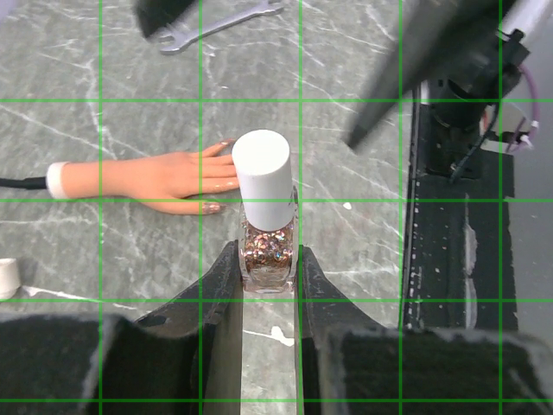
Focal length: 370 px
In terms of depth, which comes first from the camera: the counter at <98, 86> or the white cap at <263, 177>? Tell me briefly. The white cap, I think.
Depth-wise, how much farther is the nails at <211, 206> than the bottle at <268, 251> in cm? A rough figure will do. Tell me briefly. Roughly 34 cm farther from the camera.
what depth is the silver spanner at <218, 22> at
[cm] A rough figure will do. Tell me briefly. Looks like 63 cm.
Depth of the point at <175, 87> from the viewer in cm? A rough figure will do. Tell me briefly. 57 cm, roughly.
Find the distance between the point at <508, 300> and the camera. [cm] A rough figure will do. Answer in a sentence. The depth is 40 cm.
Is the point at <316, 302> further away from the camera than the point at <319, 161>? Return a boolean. False
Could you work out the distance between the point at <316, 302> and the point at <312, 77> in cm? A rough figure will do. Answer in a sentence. It's about 53 cm.
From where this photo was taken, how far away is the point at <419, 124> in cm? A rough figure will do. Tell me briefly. Roughly 51 cm from the viewpoint.
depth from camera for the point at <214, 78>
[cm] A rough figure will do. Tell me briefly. Close to 58 cm.
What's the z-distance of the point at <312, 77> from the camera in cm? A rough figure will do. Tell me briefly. Maybe 57 cm.
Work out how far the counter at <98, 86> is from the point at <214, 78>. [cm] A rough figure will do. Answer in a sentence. My estimate is 18 cm.
